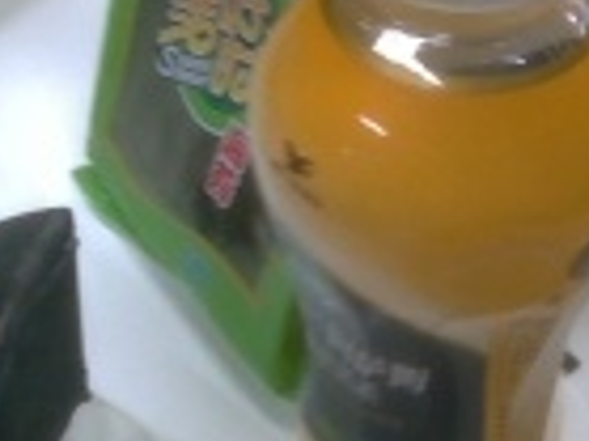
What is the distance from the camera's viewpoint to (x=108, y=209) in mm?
272

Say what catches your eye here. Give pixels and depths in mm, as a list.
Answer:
- bottle (459,180): 113 mm

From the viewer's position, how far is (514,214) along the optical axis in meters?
0.12

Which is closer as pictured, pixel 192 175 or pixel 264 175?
pixel 264 175

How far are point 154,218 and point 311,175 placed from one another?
13.7 centimetres

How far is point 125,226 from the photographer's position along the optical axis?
0.27m

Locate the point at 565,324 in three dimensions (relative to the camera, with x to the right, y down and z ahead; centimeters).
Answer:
(4.2, 1.6, 14.3)

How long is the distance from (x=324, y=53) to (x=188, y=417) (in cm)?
14.5

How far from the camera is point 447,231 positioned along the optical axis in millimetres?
116

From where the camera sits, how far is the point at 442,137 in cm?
11.2

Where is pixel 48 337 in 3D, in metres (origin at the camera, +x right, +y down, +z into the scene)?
(-0.023, 0.011, 0.086)

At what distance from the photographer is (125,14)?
0.25 m

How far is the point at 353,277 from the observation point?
127mm

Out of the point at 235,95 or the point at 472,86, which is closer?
the point at 472,86

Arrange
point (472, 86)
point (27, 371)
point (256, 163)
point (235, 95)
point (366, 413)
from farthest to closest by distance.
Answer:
point (235, 95)
point (366, 413)
point (256, 163)
point (472, 86)
point (27, 371)

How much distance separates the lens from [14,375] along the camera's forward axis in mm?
78

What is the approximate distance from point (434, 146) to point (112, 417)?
0.498 feet
